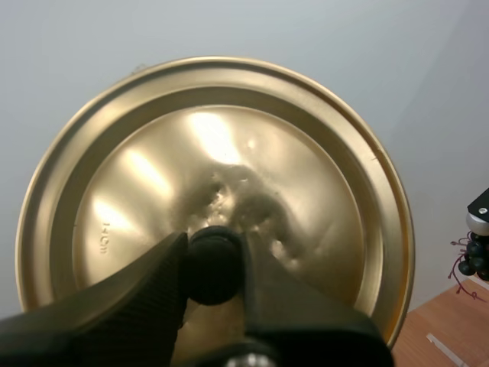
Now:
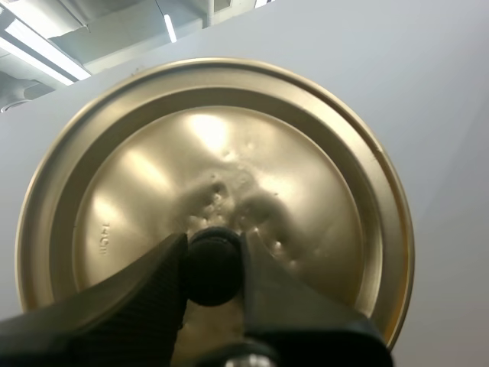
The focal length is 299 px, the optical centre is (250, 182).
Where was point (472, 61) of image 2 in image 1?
out of view
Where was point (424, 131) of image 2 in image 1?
[389, 48]
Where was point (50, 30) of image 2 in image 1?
out of view
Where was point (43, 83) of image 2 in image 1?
out of view
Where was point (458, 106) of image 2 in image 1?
[428, 22]
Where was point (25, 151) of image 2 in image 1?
out of view
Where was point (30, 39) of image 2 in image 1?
out of view
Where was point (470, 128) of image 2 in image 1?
[436, 49]
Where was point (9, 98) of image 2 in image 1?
out of view
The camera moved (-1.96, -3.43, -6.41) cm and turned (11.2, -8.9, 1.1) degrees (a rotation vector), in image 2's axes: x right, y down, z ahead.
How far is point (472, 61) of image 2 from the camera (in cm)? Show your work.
In image 1: out of view, so can't triangulate
Depth ~ 52.2 cm
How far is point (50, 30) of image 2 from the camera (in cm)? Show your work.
In image 1: out of view, so can't triangulate
Depth ~ 238.7 cm
